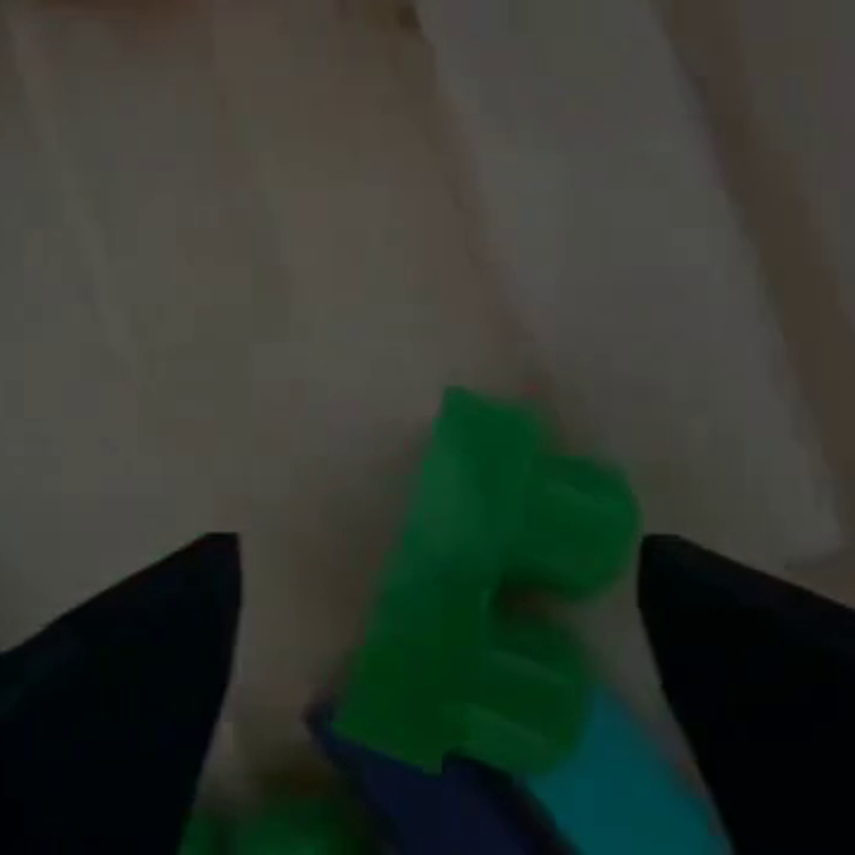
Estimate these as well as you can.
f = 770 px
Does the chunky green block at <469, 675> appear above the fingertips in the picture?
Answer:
No.
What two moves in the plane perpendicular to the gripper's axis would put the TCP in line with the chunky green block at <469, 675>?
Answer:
The sideways and vertical offset from the gripper's axis to the chunky green block at <469, 675> is 6 mm right and 28 mm down.
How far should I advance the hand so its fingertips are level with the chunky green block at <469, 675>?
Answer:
For the fingertips to be even with the chunky green block at <469, 675>, the arm must advance 10 mm.
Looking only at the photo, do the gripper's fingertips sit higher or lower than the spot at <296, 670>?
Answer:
The gripper's fingertips are higher in the photo.
